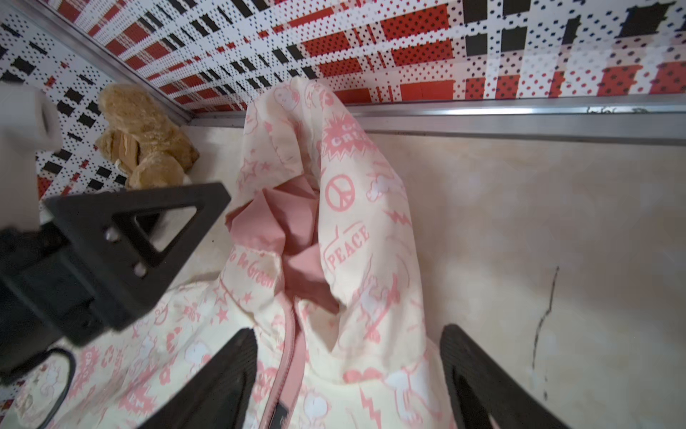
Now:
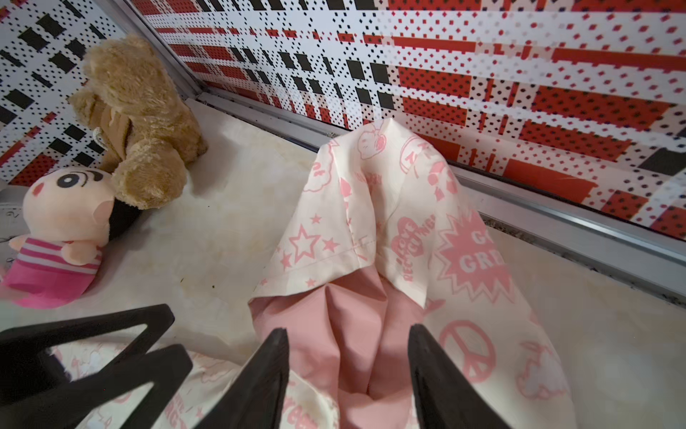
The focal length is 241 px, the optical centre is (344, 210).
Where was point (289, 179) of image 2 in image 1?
hidden
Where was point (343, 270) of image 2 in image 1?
[277, 179]
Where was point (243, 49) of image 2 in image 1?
[208, 71]
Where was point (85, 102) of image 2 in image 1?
[105, 142]
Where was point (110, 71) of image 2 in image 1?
[115, 103]
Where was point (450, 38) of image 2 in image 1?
[317, 9]
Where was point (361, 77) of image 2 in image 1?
[286, 60]
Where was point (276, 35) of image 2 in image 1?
[223, 51]
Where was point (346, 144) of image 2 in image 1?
[264, 98]
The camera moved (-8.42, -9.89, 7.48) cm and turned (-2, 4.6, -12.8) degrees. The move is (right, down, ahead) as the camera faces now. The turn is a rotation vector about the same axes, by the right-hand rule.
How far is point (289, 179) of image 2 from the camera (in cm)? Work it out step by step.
Same point in image 1: hidden, so can't triangulate
Estimated depth ≈ 31.1 cm
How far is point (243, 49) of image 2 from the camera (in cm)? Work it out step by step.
Same point in image 1: (208, 71)
Lens distortion: small, but non-square pixels can throw off triangulation
Estimated depth ≈ 34.9 cm
